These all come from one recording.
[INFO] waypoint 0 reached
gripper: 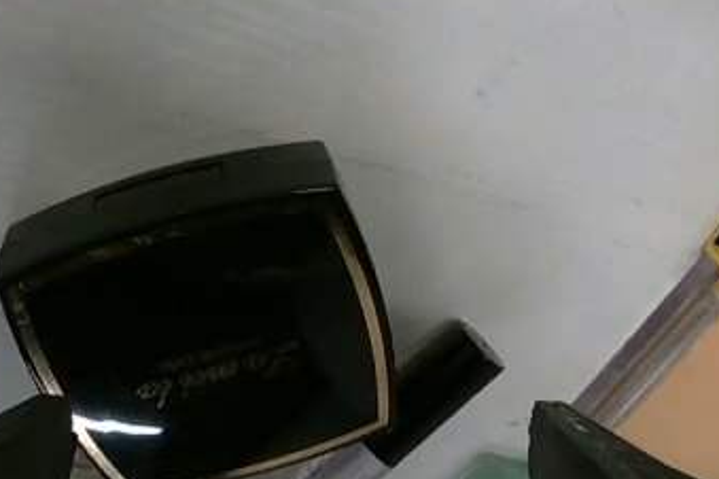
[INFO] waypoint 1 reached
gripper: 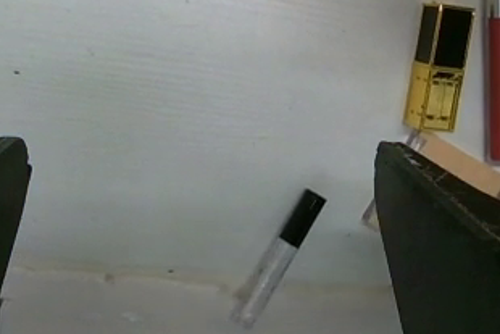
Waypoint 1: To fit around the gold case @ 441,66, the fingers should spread 0.030 m.
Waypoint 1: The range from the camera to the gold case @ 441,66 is 0.366 m.
